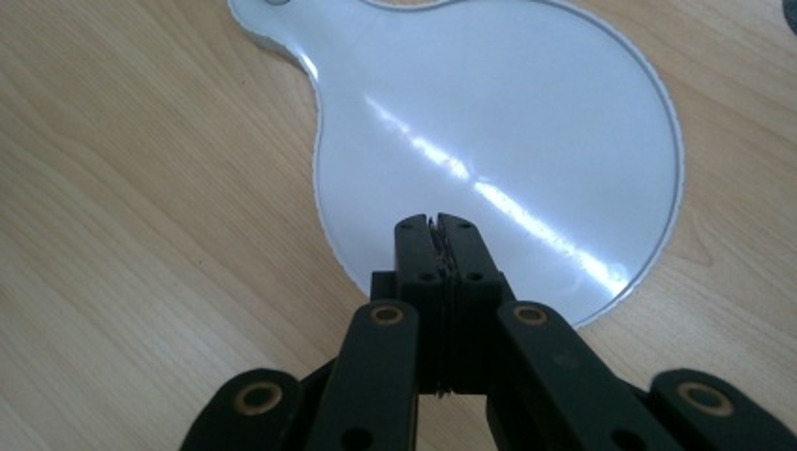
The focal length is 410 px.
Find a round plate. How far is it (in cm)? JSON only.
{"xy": [499, 123], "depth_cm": 19.4}
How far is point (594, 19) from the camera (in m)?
0.189
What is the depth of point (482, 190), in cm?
19.1
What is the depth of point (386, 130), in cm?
20.0
